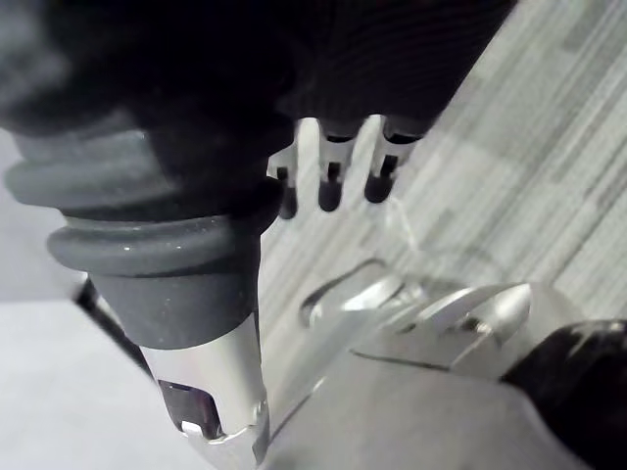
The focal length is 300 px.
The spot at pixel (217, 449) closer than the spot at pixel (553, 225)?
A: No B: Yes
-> B
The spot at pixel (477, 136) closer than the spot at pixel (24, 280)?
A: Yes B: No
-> A
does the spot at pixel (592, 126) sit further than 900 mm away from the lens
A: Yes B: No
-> B
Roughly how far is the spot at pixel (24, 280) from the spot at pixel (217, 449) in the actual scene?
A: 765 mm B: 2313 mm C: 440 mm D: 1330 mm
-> A
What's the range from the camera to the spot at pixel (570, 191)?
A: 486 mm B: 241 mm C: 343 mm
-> A
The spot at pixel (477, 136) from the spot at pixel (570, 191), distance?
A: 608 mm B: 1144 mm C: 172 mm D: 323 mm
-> C
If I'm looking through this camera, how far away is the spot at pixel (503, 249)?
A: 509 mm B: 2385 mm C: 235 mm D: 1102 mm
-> A
